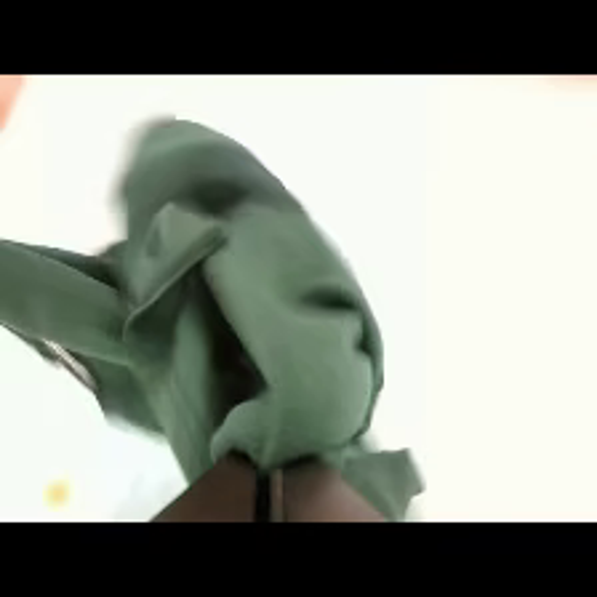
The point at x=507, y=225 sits 0.534 metres from the camera.
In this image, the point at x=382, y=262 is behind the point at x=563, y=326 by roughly 0.078 metres.
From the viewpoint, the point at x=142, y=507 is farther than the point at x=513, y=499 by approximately 0.130 metres.
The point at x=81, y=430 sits 0.673 metres from the camera.
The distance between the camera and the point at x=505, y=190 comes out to 0.545 metres.
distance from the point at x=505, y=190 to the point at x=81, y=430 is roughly 0.493 metres
